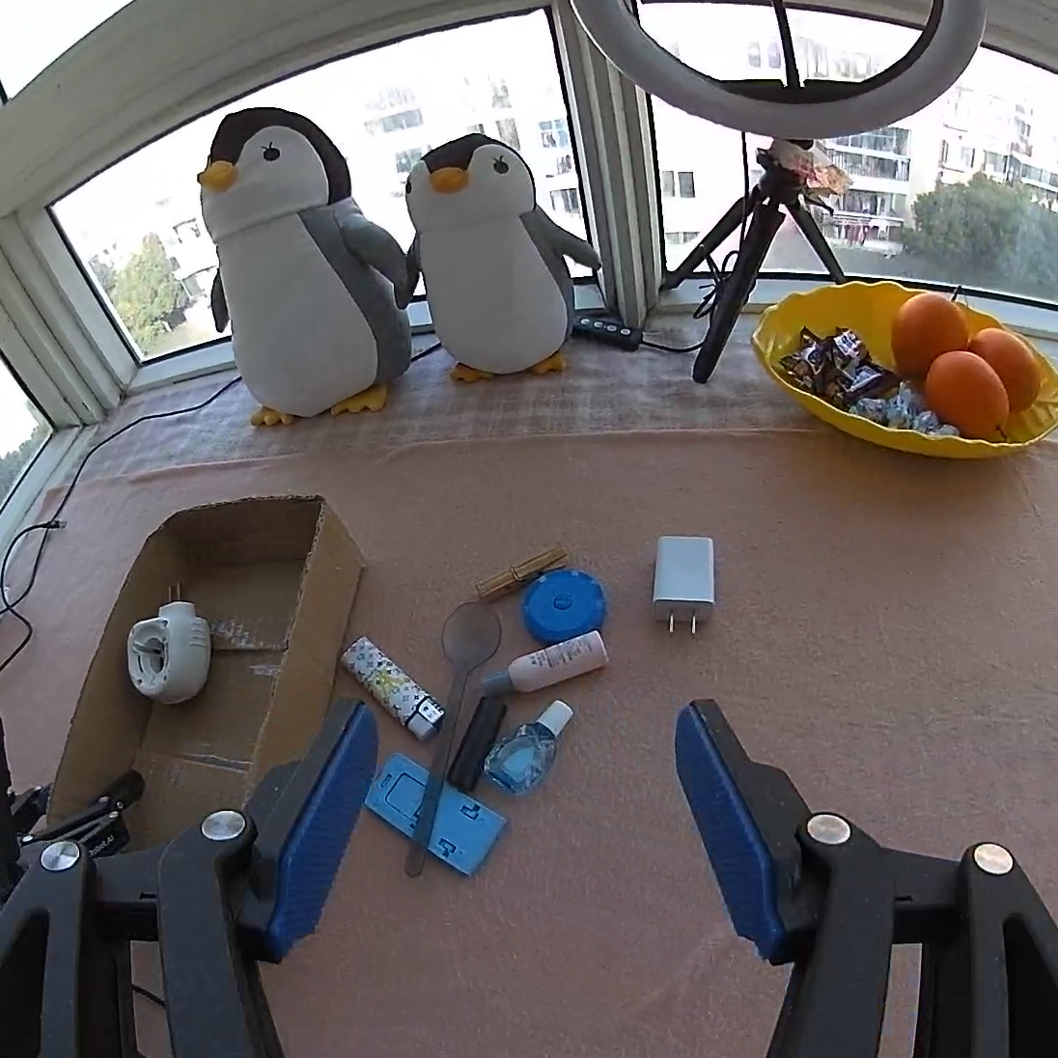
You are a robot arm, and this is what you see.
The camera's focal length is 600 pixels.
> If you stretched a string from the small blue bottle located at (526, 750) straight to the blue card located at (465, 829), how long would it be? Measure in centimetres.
Approximately 5.3 cm.
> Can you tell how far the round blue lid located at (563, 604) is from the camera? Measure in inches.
The camera is 13.7 in from the round blue lid located at (563, 604).
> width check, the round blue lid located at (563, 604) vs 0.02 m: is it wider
yes
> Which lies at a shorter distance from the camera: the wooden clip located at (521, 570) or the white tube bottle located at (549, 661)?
Closer: the white tube bottle
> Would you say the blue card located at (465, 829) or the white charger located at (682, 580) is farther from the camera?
The white charger sits farther back.
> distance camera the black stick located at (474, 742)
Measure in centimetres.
Roughly 30.8 cm.
